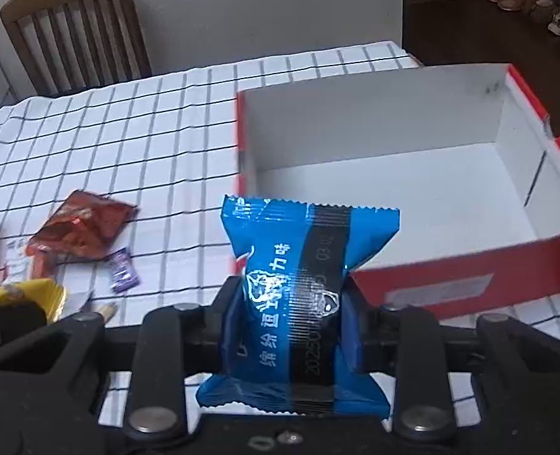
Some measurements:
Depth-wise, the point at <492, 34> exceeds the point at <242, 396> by 185.2 centimetres.
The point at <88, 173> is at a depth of 53.7 centimetres.
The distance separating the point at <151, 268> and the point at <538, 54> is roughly 212.9 centimetres.
